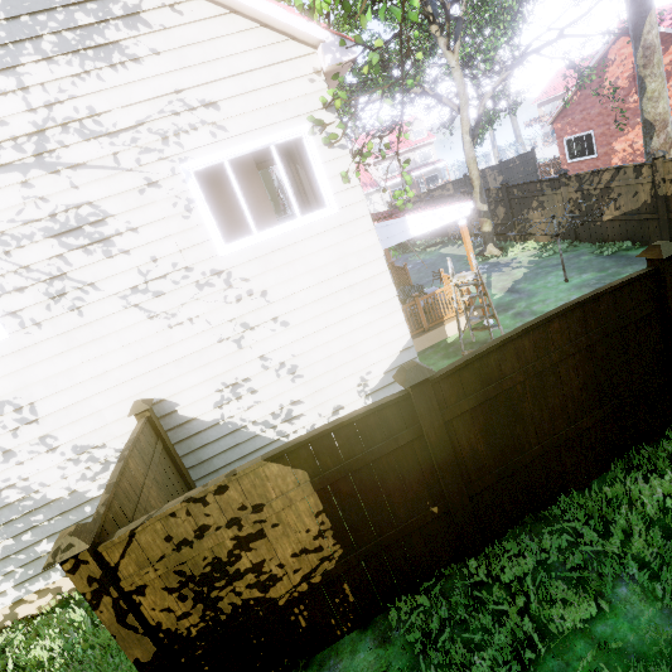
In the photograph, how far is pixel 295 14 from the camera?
17.7 ft

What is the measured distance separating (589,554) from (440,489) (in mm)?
1701

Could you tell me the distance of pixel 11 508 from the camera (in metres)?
6.36

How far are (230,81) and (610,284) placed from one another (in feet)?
18.8

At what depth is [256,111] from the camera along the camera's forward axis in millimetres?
5831

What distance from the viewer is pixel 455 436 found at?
4.36 meters

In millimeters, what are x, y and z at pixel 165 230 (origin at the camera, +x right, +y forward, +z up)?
(-2465, 5924, 1562)

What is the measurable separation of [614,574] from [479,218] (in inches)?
533

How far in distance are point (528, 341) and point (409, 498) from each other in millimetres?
2148

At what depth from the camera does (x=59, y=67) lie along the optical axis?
5144 millimetres

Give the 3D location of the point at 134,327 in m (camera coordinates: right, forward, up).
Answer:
(-2.98, 6.15, 0.15)

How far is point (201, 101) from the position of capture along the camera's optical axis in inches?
221

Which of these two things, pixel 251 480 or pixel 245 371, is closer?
pixel 251 480

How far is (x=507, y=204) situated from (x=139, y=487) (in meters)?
16.0

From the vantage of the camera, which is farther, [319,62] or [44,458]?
[44,458]

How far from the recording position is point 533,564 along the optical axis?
4.48 m

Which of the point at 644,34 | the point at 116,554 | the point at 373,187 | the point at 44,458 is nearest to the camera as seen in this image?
the point at 116,554

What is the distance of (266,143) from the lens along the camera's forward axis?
597cm

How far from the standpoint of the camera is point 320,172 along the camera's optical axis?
20.5 feet

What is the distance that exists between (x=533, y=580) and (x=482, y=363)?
2.35 m

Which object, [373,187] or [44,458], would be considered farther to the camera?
[373,187]

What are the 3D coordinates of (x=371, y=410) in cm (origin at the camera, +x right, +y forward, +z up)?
(36, 400, -72)

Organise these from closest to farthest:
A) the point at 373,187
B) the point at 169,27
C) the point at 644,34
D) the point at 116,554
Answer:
1. the point at 116,554
2. the point at 169,27
3. the point at 644,34
4. the point at 373,187
